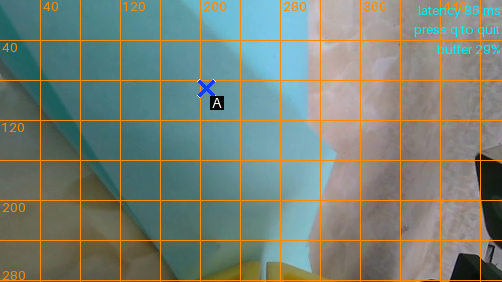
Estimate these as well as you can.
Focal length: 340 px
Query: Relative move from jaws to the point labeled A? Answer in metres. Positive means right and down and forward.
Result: -0.013, -0.051, 0.006
